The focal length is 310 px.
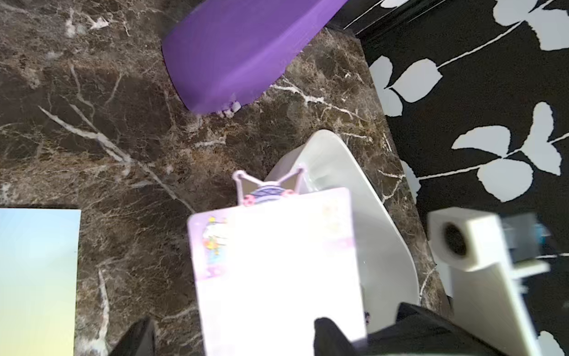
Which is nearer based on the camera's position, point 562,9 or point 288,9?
point 288,9

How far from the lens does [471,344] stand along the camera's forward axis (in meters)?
0.202

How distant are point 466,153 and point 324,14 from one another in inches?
22.37

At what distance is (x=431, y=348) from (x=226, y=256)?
0.412 ft

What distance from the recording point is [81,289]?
199 mm

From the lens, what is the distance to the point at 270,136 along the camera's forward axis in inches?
15.75

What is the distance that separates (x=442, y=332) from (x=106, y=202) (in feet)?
0.799

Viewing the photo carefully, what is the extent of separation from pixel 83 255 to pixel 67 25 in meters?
0.182

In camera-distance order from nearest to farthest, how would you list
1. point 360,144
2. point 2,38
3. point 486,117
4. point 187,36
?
point 2,38, point 187,36, point 360,144, point 486,117

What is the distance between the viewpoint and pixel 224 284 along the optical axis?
0.567 ft

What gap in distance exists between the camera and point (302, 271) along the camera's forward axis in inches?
7.39

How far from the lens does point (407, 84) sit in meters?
0.751

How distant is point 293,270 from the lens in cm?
18.6

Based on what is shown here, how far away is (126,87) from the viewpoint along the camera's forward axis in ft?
0.849

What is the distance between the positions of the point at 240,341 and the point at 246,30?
216mm

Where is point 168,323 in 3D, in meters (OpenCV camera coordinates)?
(-0.095, 0.111, 0.244)

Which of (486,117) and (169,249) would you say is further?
(486,117)

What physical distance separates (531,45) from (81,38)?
0.730 m

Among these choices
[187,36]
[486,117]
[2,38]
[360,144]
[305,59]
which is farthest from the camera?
[486,117]

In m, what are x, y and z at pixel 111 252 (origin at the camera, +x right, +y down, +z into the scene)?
(-0.134, 0.054, 0.220)

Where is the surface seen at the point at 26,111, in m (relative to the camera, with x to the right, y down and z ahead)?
(-0.189, -0.045, 0.193)

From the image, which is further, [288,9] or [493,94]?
[493,94]

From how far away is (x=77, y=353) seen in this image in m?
0.191
